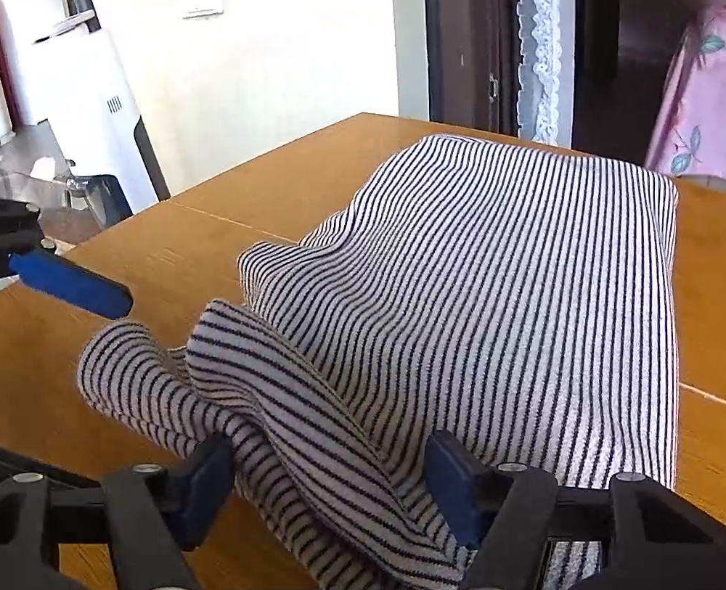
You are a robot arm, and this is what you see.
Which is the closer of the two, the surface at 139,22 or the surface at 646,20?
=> surface at 139,22
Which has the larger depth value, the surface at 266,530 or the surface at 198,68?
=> surface at 198,68
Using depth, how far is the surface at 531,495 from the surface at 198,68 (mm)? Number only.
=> 929
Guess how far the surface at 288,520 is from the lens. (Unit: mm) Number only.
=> 149
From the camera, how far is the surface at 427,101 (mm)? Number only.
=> 748
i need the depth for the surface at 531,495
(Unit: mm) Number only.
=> 87
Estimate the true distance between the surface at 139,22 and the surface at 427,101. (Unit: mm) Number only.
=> 574
